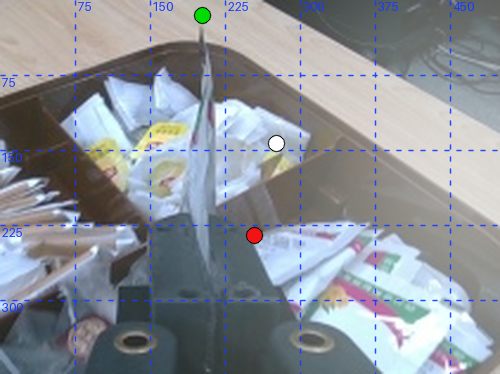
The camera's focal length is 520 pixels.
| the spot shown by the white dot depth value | 32 centimeters. |
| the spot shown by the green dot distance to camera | 51 centimeters. |
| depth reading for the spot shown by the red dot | 30 centimeters. |
